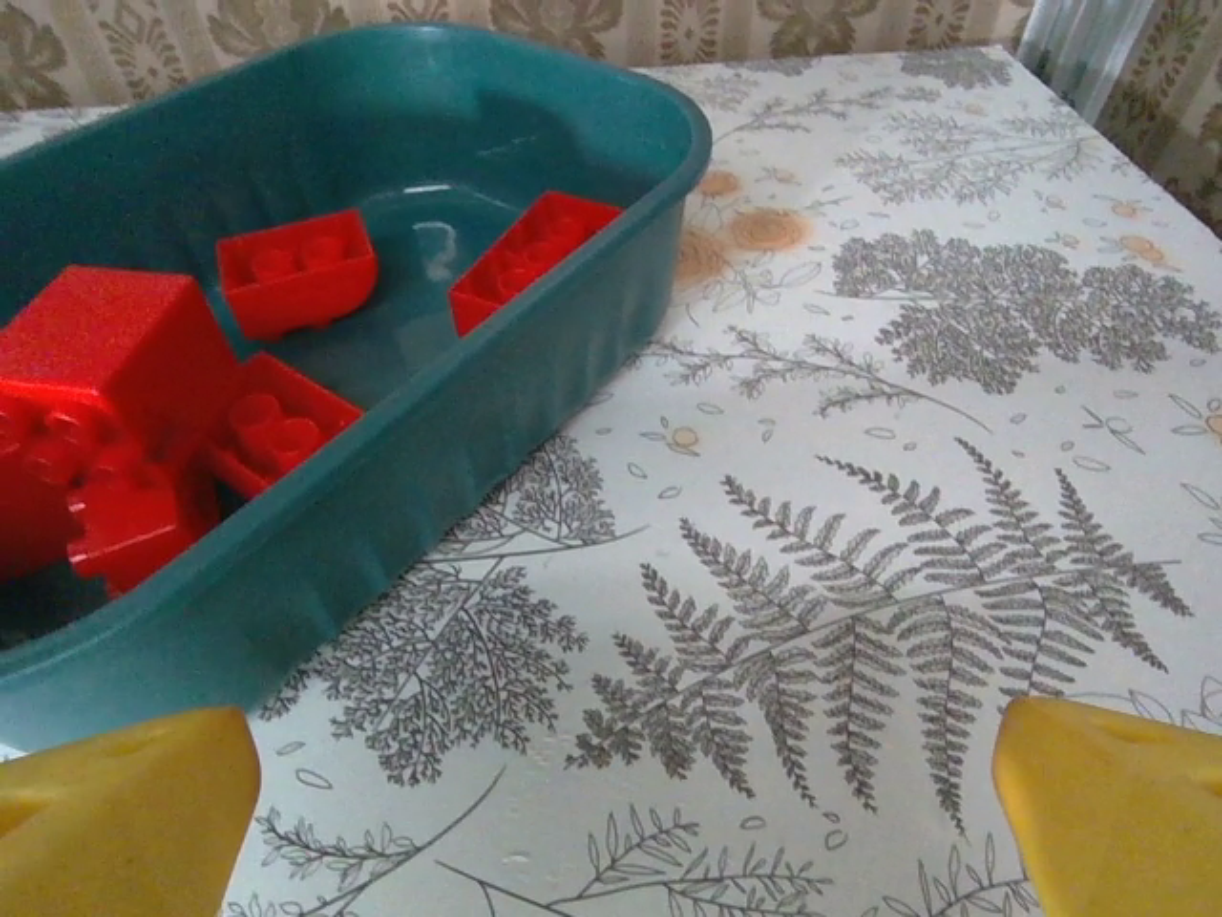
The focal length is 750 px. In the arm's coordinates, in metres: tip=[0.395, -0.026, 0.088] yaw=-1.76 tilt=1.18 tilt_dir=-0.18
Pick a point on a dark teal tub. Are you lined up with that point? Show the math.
Dark teal tub: at (434, 128)
Spot straight below the gripper: (632, 887)
Gap right in the picture ≈ -0.070 m
Gap up in the picture ≈ 0.251 m
Picture right, in the arm's axes = (cos(yaw), sin(yaw)) = (cos(-1.76), sin(-1.76)) = (-0.188, -0.982)
Picture up, in the arm's axes = (-sin(yaw), cos(yaw)) = (0.982, -0.188)
Move = gap right × picture right + gap up × picture up = -0.070 × (-0.188, -0.982) + 0.251 × (0.982, -0.188) = (0.260, 0.022) m
Target = tip + move = (0.395, -0.026) + (0.260, 0.022) = (0.655, -0.004) m
Distance to move = √(0.260² + 0.022²) = 0.261 m
Lined up (within 0.02 m)? 0.261 ≥ 0.02, so no
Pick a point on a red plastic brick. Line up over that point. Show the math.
Red plastic brick: at (294, 276)
Spot straight below the gripper: (632, 887)
Gap right in the picture ≈ -0.104 m
Gap up in the picture ≈ 0.169 m
Picture right, in the arm's axes = (cos(yaw), sin(yaw)) = (cos(-1.76), sin(-1.76)) = (-0.188, -0.982)
Picture up, in the arm's axes = (-sin(yaw), cos(yaw)) = (0.982, -0.188)
Move = gap right × picture right + gap up × picture up = -0.104 × (-0.188, -0.982) + 0.169 × (0.982, -0.188) = (0.186, 0.070) m
Target = tip + move = (0.395, -0.026) + (0.186, 0.070) = (0.581, 0.044) m
Distance to move = √(0.186² + 0.070²) = 0.199 m
Lined up before moving (within 0.02 m)? 0.199 ≥ 0.02, so no
